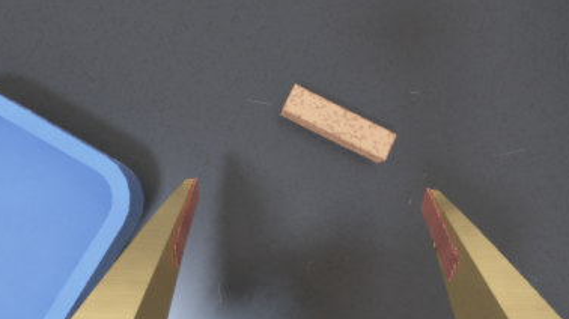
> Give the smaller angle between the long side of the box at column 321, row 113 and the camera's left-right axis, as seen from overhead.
26°
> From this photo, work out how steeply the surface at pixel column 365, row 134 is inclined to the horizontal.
0°
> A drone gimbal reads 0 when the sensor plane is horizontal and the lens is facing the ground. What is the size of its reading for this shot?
9°
